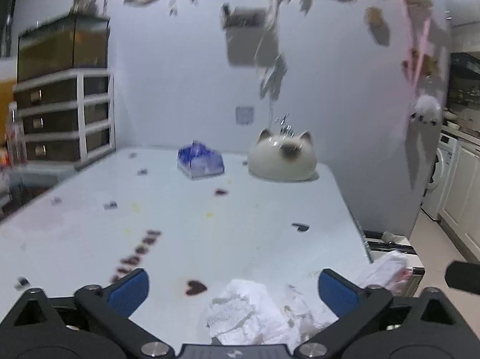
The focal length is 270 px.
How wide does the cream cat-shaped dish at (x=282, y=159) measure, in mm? Just about 117mm.
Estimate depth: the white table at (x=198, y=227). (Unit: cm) The depth is 44.8cm.
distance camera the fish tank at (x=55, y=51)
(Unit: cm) That's 57.2cm.
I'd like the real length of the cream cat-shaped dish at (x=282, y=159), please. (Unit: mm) It's about 174mm long.
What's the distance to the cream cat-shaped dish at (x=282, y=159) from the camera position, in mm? It's 620mm away.
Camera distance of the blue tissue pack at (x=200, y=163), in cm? I'd estimate 63.5cm.
